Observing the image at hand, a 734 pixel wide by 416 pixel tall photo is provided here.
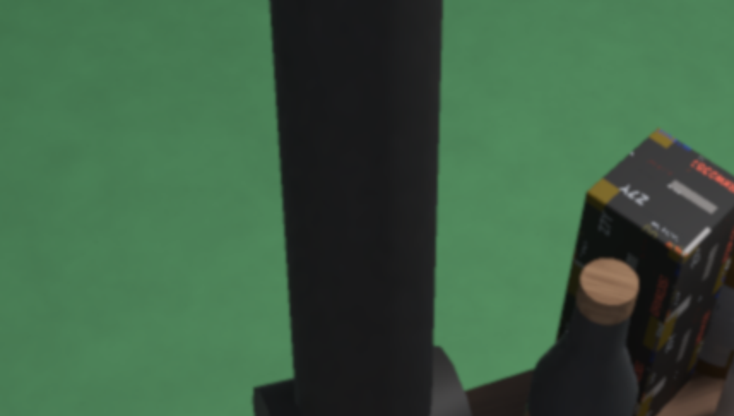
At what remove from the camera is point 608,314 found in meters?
0.785

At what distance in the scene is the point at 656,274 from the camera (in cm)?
87.3

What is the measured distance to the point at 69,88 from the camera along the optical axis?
217.3cm

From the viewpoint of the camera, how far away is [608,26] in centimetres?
229.3

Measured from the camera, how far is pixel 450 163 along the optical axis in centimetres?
210.3

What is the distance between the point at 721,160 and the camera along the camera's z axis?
212.3 centimetres
